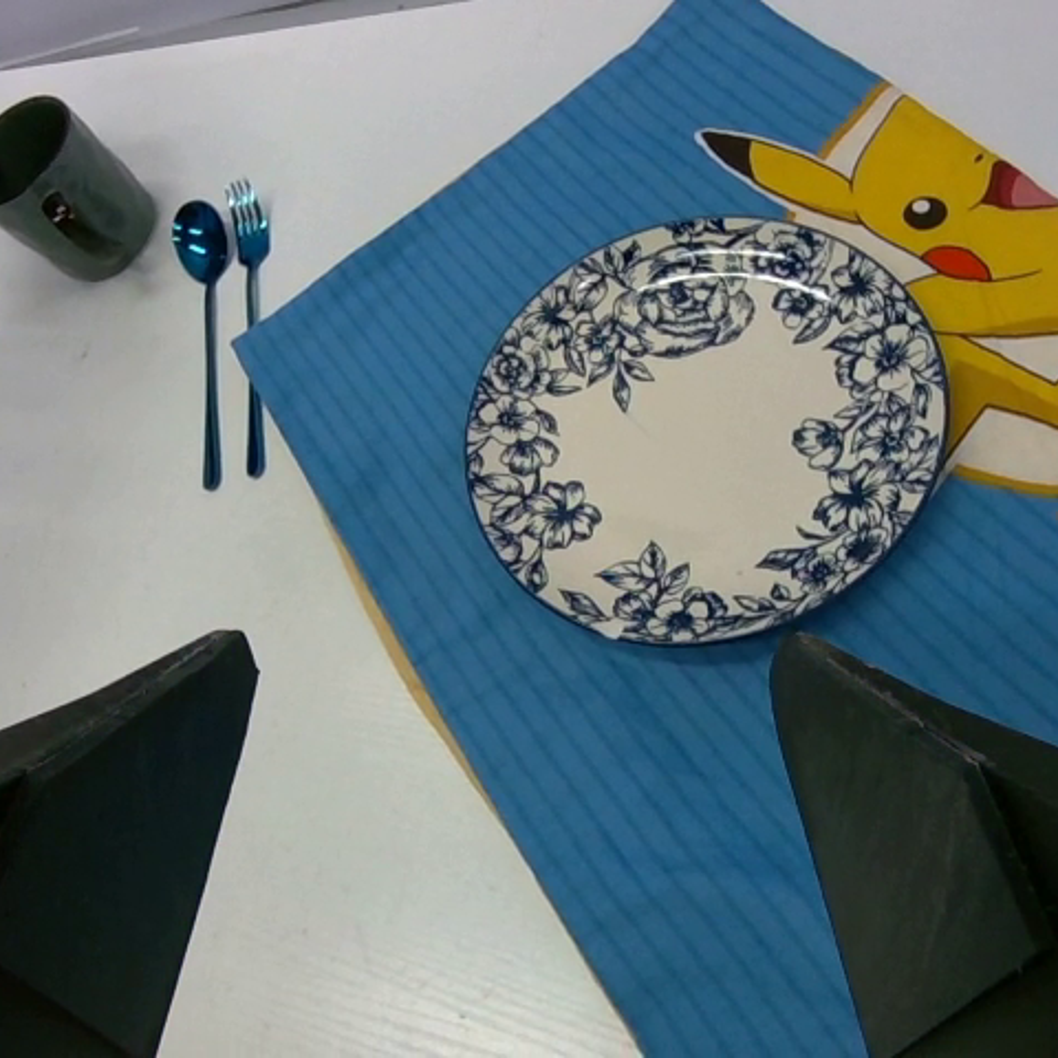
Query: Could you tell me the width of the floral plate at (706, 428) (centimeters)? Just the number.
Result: 21.2
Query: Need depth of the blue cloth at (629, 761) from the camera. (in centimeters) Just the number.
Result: 36.2
